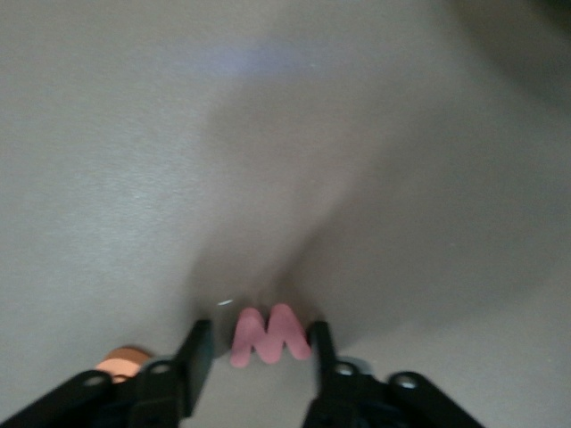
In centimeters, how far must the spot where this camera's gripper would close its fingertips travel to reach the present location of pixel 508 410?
12.3

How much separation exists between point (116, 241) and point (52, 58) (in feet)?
0.248

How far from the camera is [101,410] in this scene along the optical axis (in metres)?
0.102

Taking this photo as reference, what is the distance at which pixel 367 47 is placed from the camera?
5.16 inches

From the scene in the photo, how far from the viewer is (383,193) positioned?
0.143 m

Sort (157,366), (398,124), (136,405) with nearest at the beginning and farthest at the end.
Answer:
1. (136,405)
2. (157,366)
3. (398,124)

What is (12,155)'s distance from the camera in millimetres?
140

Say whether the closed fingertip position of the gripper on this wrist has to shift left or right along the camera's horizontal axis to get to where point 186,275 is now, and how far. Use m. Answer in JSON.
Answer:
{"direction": "left", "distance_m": 0.033}

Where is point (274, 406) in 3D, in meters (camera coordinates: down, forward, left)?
(0.092, 0.165, 0.006)

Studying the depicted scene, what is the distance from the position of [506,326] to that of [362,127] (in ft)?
0.370

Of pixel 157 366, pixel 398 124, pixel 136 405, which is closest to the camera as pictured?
pixel 136 405

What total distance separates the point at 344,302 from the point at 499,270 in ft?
0.227

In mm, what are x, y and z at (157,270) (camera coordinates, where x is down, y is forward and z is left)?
(24, 150, 57)

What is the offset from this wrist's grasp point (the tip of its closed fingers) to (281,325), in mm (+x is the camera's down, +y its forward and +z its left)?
(-11, -12, -8)

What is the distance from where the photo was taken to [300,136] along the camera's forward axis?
138mm

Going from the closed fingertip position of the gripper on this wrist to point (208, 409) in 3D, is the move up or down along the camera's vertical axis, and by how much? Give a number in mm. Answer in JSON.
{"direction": "down", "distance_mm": 34}

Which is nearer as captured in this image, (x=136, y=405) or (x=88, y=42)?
(x=136, y=405)

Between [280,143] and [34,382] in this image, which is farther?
[34,382]

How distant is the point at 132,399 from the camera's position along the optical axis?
4.23 inches

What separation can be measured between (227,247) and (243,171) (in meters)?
0.033

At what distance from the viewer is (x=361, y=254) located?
0.489 feet

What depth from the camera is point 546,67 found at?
13.2 cm

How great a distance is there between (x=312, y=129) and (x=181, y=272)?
0.083 m

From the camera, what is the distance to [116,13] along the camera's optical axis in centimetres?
12.9

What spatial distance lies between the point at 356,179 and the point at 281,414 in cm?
11.8

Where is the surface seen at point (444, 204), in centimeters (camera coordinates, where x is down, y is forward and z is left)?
(-0.5, 14.4, -6.6)

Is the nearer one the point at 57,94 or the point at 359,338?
the point at 57,94
